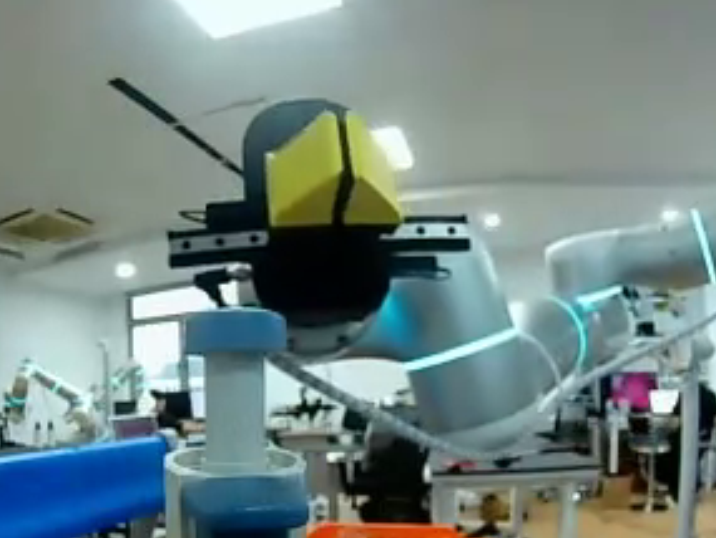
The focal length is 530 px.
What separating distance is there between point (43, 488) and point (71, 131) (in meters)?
2.98

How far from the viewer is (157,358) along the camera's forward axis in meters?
5.45

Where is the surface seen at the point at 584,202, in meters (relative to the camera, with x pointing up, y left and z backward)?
(0.664, -1.989, -4.390)

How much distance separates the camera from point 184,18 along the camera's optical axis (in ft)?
6.82

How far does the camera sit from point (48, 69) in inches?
84.19

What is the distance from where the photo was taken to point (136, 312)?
5896mm

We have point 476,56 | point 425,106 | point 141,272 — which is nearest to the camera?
point 476,56

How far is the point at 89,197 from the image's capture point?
3639 millimetres

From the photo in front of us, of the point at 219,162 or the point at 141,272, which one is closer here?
the point at 219,162

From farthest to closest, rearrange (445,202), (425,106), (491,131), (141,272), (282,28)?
(141,272)
(445,202)
(491,131)
(425,106)
(282,28)

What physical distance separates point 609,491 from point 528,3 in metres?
3.87

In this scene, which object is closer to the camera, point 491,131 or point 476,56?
point 476,56

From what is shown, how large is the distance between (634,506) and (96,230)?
5.34 meters

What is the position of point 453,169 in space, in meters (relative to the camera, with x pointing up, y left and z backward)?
(0.770, -0.741, -4.009)

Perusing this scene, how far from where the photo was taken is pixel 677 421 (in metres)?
3.96

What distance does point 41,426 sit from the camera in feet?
10.89

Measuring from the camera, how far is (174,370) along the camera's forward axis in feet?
19.26

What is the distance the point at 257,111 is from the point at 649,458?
13.596 feet

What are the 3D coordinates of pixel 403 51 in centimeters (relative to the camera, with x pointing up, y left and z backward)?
(109.4, -27.1, -252.8)

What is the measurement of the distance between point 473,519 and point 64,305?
490.9 cm

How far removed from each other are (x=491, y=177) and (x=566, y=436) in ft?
8.07

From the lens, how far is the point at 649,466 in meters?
3.95
